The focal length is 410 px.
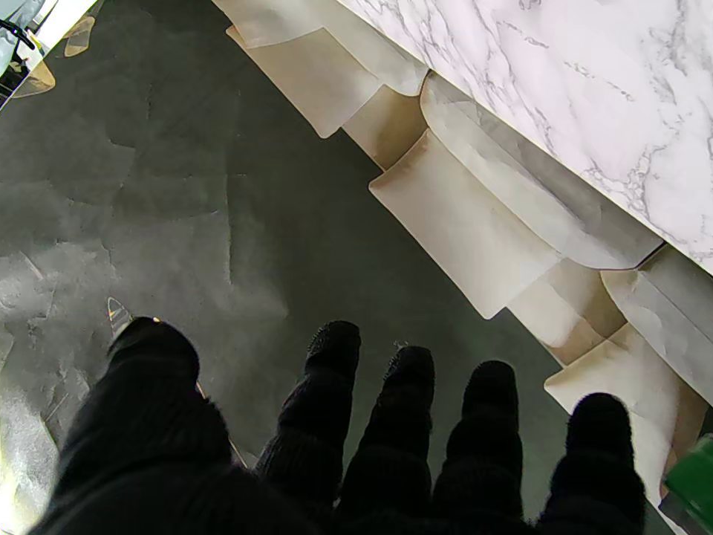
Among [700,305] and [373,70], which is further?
[373,70]

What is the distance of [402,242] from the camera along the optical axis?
682 millimetres

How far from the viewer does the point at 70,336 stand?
0.797 m

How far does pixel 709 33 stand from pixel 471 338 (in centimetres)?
49.0

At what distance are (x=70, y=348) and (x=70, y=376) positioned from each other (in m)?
0.054

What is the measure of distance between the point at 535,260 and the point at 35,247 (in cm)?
97.6

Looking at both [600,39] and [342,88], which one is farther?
[342,88]

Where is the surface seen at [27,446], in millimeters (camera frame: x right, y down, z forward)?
(-618, 336, 760)

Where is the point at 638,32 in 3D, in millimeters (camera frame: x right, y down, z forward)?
(155, -129, 222)

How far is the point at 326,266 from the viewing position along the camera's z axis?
68.9cm

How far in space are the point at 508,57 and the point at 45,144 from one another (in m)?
0.972

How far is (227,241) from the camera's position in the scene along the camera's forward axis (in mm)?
733

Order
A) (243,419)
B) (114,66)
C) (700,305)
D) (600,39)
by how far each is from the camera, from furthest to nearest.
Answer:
(114,66)
(243,419)
(700,305)
(600,39)

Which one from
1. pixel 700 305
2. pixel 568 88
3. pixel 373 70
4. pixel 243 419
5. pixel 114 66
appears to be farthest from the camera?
pixel 114 66

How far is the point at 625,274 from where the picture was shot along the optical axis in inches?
22.01

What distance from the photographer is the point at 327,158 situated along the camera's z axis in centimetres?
74.1

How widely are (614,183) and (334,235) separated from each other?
43.6 centimetres

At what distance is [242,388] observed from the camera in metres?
0.666

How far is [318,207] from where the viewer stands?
718 mm

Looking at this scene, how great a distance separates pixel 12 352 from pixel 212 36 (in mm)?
750

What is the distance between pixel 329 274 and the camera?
68.5 centimetres

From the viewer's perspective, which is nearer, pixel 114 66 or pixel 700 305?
pixel 700 305

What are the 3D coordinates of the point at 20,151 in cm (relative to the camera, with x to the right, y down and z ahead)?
(-73.7, -25.4, 91.4)
